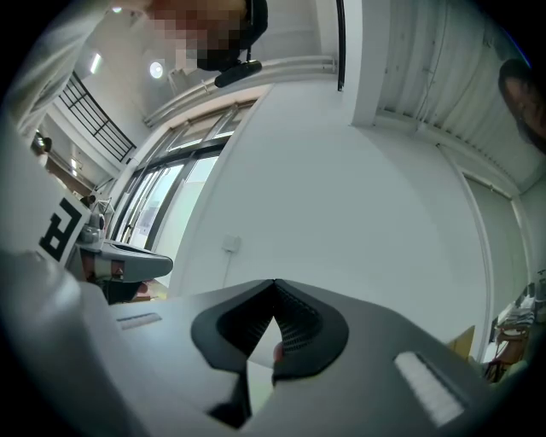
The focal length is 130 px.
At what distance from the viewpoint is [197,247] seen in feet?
2.29

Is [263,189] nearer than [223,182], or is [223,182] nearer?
[263,189]

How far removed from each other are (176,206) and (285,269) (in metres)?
1.58

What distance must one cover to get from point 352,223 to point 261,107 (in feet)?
5.78

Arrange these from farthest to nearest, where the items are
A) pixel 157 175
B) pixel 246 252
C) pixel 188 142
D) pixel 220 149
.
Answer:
pixel 188 142, pixel 157 175, pixel 220 149, pixel 246 252

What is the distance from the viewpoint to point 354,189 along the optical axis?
66.3cm

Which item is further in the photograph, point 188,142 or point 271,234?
point 188,142

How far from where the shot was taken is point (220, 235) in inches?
27.87

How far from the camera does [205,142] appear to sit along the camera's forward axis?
1726 mm

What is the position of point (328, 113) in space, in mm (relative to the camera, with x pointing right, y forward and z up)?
(547, 1063, 1045)

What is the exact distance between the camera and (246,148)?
100.7 cm

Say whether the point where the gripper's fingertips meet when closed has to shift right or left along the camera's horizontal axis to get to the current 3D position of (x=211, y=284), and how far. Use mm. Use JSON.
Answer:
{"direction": "left", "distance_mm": 327}

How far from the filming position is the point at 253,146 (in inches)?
39.55

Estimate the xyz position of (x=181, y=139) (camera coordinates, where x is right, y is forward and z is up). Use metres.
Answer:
(-2.368, 2.556, 1.930)

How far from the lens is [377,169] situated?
0.69 m

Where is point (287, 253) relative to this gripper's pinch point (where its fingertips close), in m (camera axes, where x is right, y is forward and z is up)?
(0.070, 0.489, -0.125)

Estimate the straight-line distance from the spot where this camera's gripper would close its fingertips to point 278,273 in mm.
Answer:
504

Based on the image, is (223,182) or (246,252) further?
(223,182)

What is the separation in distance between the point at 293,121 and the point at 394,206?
1.11m

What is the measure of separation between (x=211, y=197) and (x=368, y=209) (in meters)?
0.98

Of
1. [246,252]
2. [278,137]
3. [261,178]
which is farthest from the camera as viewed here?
[278,137]

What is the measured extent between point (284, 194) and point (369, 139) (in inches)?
34.40

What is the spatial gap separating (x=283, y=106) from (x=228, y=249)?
1709mm

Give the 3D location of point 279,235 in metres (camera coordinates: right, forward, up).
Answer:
(0.024, 0.642, -0.099)

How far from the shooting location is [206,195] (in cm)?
84.8

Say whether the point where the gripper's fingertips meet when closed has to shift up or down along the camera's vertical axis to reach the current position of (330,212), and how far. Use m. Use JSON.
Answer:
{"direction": "up", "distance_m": 0.067}

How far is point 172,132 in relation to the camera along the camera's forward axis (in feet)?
10.12
